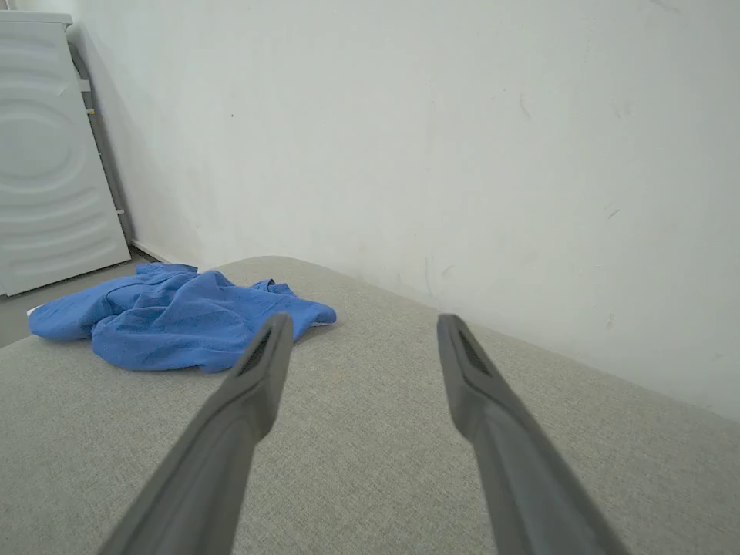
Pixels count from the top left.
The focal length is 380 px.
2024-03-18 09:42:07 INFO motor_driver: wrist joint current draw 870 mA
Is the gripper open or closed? It is open.
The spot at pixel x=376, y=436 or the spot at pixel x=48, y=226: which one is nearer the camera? The spot at pixel x=376, y=436
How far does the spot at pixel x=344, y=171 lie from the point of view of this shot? 0.664 m
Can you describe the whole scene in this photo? Two grey gripper fingers reach over a grey-beige, fabric-like surface beside a scuffed white wall. A crumpled blue cloth lies on the surface to the left. Behind it, at the left edge, stands a white panel with raised, curved ridges.
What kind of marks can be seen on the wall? Small scuffs and faint scratches.
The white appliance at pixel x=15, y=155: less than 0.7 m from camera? No
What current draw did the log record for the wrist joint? The log recorded a current draw of 870 mA.
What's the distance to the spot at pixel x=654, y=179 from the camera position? 0.376 m
